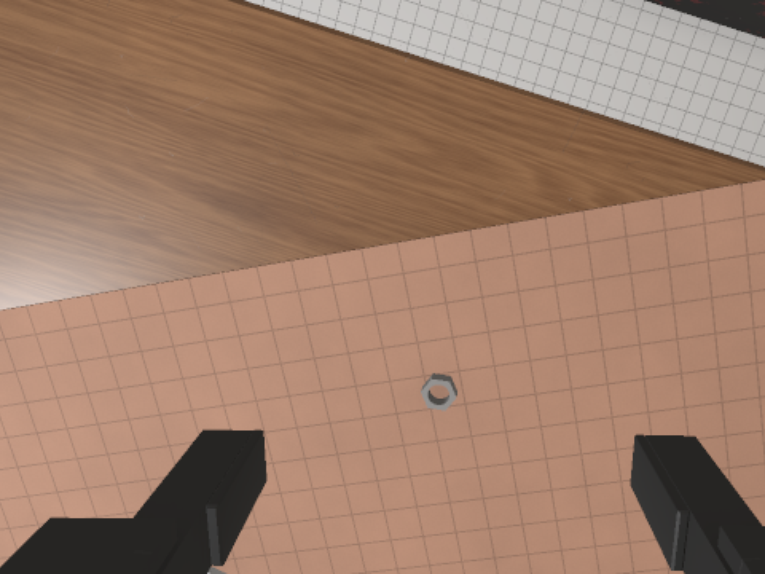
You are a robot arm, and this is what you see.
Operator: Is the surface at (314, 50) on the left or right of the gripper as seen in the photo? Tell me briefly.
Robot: From what I can see, left.
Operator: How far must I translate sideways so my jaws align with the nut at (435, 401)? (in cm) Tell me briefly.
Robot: Approximately 0.6 cm left.
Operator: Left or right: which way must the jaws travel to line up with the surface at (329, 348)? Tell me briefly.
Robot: Confirmed: left.
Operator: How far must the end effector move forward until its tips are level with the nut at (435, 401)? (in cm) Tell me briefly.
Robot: 10.7 cm along the approach axis.
